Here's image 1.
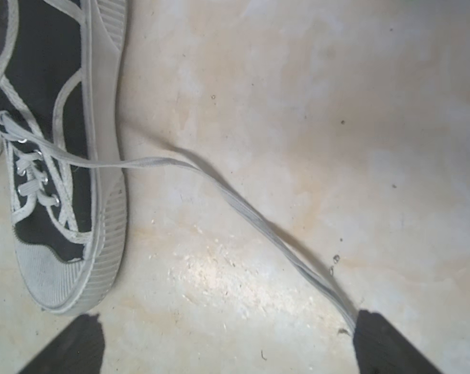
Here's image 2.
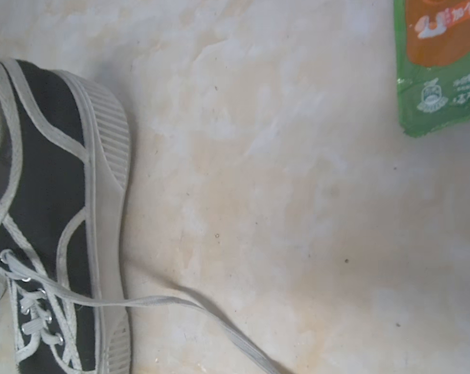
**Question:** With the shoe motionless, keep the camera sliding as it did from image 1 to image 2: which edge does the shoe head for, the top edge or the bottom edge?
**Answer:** the bottom edge

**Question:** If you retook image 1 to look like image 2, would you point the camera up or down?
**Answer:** up

